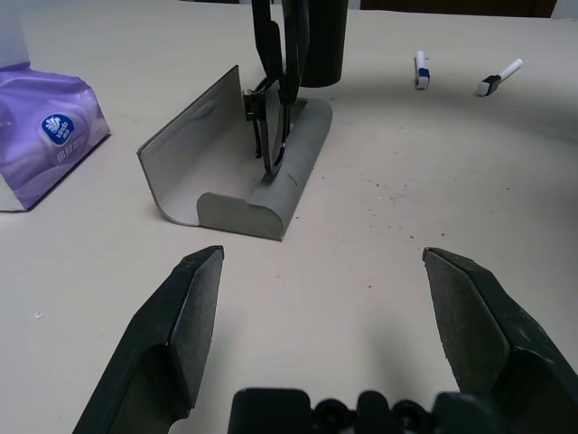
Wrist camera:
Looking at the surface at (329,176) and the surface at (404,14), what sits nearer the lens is the surface at (329,176).
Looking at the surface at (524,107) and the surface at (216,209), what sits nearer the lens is the surface at (216,209).
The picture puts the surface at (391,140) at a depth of twelve inches.
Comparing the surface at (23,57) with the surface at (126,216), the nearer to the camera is the surface at (126,216).
